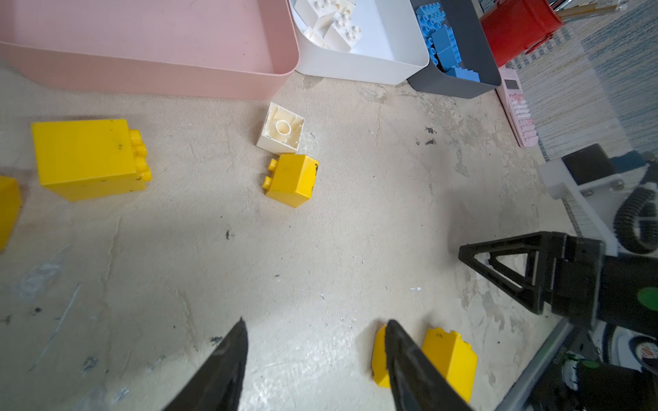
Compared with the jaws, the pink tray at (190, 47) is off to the left.
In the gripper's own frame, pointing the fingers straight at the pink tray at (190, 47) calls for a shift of 102 mm left and 107 mm up.
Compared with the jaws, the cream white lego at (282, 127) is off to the left.
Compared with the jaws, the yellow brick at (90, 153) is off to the left.
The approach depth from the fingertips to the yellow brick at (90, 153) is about 59 mm.
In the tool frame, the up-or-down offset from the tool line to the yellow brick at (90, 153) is 53 mm up.
